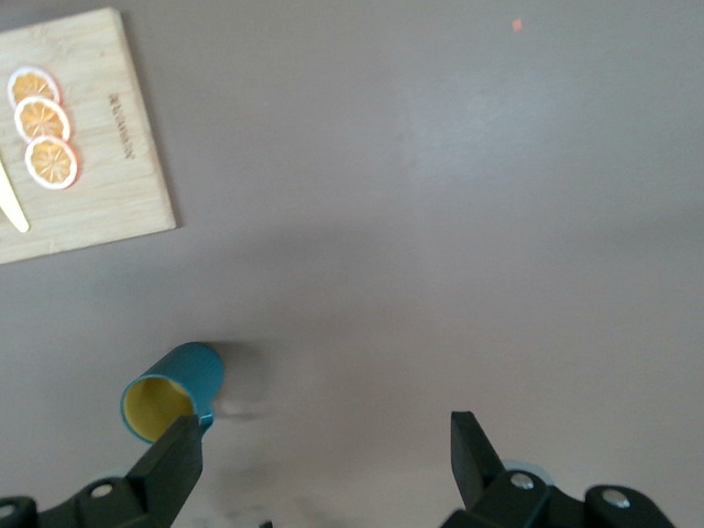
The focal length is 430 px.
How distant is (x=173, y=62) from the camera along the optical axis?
0.464 metres

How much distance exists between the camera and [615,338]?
1.645 feet

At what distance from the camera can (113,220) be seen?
1.610 feet

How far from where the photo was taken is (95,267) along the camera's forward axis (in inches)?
20.16

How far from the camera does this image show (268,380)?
0.530 meters

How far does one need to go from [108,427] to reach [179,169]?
351 mm

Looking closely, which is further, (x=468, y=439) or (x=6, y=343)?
(x=6, y=343)

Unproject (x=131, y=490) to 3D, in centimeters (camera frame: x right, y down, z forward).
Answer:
(-5.7, 5.7, 10.7)

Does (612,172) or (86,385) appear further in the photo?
(86,385)

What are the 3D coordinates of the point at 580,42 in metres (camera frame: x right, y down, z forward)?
(0.237, -0.235, 0.443)

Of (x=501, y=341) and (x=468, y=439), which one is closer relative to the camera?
(x=468, y=439)

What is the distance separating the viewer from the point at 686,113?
451mm

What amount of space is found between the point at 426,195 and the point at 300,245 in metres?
0.155

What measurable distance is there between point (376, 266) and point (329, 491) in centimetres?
30.7

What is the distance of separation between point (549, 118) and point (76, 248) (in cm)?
56.3

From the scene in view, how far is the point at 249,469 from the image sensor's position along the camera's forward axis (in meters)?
0.556

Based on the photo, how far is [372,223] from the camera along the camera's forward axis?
48.8 centimetres
